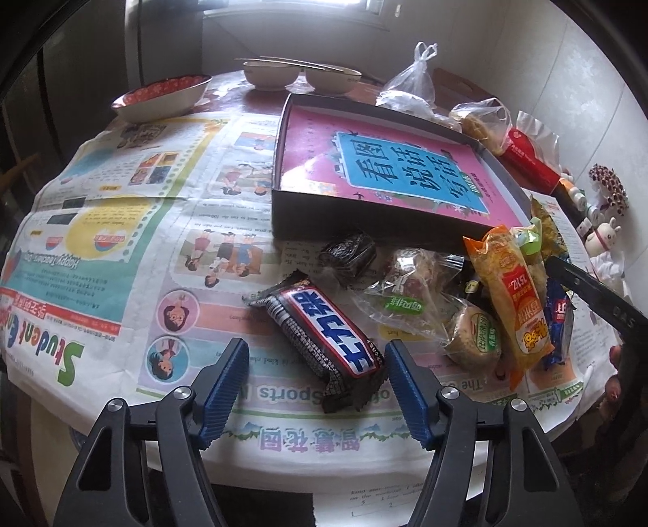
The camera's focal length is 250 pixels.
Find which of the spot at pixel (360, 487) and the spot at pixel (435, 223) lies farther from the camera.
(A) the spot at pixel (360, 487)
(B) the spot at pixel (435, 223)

B

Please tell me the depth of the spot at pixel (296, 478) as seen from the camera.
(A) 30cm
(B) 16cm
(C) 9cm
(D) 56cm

C

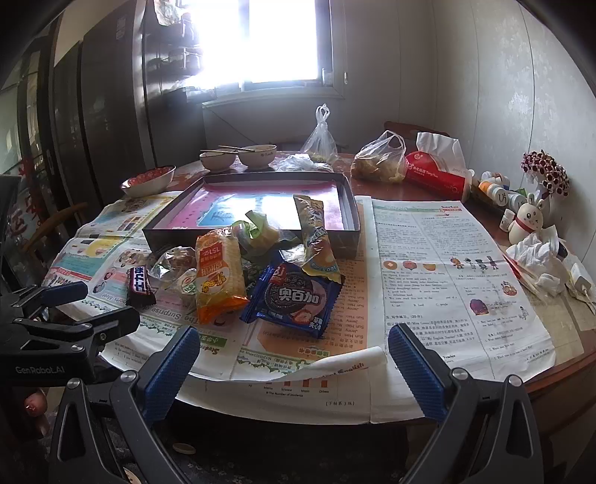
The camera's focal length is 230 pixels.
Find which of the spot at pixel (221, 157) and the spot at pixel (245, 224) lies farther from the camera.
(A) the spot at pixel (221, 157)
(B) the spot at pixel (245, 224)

A

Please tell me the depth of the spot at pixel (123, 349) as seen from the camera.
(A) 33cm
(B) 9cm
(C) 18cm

C

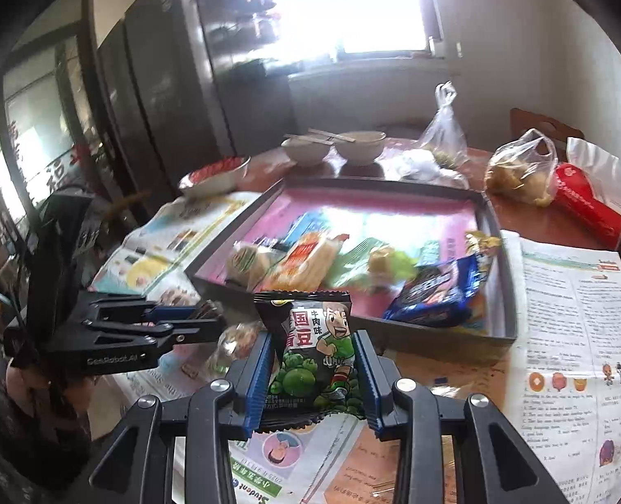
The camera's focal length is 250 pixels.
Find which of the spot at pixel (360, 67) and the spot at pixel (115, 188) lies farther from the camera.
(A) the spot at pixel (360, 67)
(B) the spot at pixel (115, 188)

B

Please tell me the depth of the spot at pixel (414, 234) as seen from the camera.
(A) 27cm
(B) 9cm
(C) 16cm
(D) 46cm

A

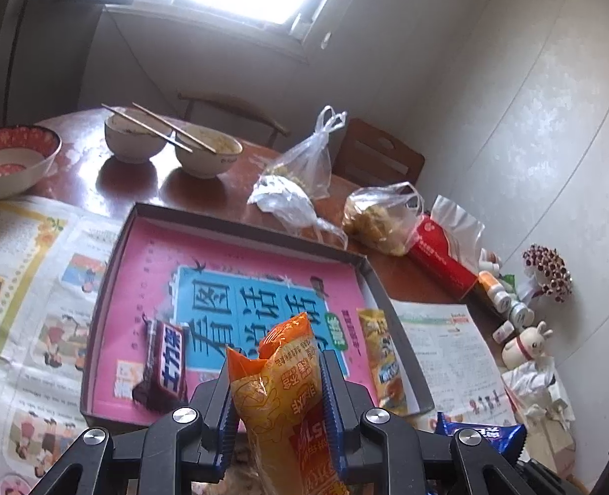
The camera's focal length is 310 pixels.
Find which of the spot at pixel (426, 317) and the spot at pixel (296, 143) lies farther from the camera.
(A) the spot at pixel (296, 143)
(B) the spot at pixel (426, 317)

A

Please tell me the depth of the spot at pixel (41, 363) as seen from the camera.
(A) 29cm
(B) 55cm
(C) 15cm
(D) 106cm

C

